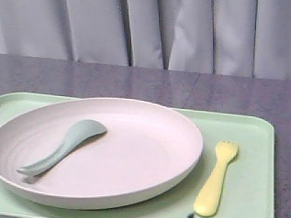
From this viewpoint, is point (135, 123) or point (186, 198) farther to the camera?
point (135, 123)

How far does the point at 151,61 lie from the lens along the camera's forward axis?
82.0 cm

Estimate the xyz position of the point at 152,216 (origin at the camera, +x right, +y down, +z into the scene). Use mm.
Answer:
(7, 99, 409)

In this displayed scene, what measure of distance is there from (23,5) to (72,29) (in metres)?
0.10

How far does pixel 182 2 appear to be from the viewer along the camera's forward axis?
0.76 meters

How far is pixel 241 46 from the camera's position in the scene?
2.510ft

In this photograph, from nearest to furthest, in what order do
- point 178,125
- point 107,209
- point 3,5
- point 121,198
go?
point 121,198 → point 107,209 → point 178,125 → point 3,5

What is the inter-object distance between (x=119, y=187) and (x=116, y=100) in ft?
0.55

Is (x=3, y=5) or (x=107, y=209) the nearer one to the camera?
(x=107, y=209)

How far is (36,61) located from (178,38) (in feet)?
0.86

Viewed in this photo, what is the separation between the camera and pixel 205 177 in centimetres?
47.0

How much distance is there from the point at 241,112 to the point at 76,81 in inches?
11.06

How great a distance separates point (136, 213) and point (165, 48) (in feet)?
1.48

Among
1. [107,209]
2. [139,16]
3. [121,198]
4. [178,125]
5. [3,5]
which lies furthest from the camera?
[3,5]

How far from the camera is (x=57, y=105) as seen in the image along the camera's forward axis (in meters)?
0.57

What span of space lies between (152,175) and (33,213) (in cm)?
12.5

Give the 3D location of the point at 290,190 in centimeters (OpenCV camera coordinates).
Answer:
(14.8, 8.3, 45.1)

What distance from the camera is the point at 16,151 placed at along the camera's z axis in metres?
0.50

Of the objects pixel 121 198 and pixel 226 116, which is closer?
pixel 121 198

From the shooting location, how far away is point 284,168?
0.49m

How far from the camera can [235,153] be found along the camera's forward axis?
503 millimetres

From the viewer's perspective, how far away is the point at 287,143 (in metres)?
0.55

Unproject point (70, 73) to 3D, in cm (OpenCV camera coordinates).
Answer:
(-12.8, -6.0, 78.7)
